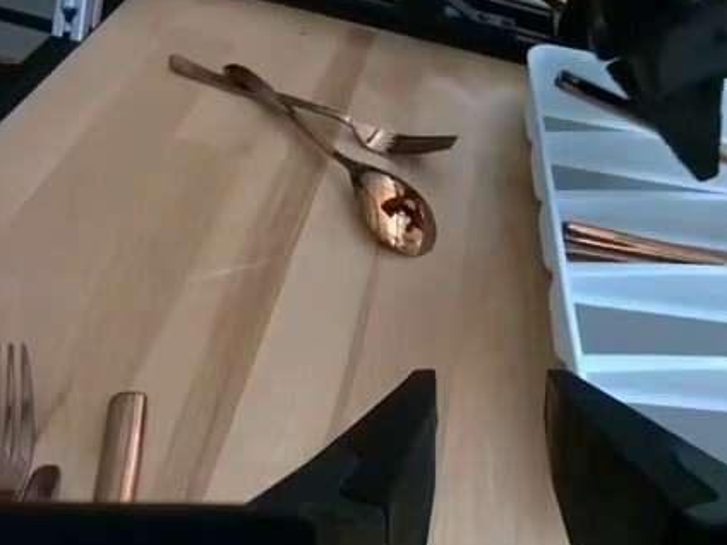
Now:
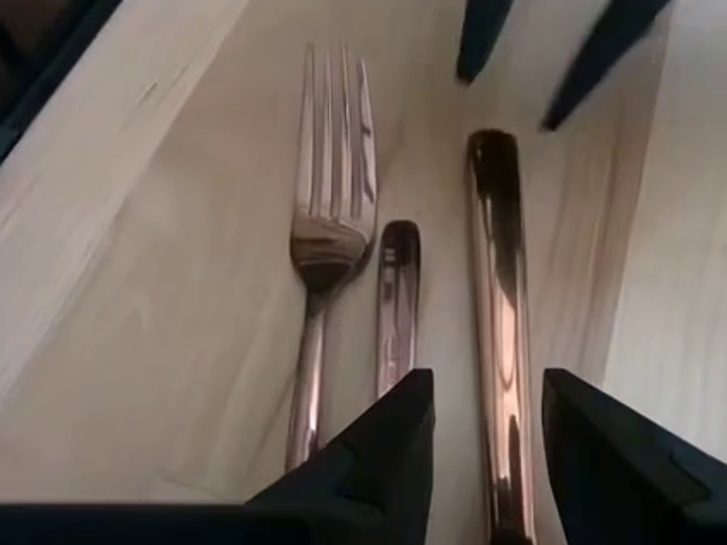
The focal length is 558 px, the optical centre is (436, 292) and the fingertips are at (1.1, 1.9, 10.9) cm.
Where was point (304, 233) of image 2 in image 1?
out of view
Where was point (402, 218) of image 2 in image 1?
[49, 463]
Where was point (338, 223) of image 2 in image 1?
out of view
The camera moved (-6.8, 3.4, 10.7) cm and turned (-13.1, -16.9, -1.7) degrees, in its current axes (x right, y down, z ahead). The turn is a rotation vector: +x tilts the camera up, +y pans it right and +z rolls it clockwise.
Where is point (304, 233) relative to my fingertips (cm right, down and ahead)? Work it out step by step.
In image 1: out of view, so can't triangulate
Depth by eye ≈ 15.1 cm
Right of the camera = (x - centre x) · depth / focal length = (304 - 436) · 15.1 / 558 = -3.6 cm
Down from the camera = (y - centre y) · depth / focal length = (233 - 292) · 15.1 / 558 = -1.6 cm
Offset = (right, down, depth) - fingertips = (-3.6, -1.6, 15.1) - (1.1, 1.9, 10.9) = (-4.7, -3.5, 4.2) cm
Would the fingertips close on that exact spot? no
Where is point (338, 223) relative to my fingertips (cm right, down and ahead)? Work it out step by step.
In image 1: out of view, so can't triangulate
Depth by eye ≈ 15.2 cm
Right of the camera = (x - centre x) · depth / focal length = (338 - 436) · 15.2 / 558 = -2.7 cm
Down from the camera = (y - centre y) · depth / focal length = (223 - 292) · 15.2 / 558 = -1.9 cm
Offset = (right, down, depth) - fingertips = (-2.7, -1.9, 15.2) - (1.1, 1.9, 10.9) = (-3.8, -3.8, 4.3) cm
Would the fingertips close on that exact spot? no
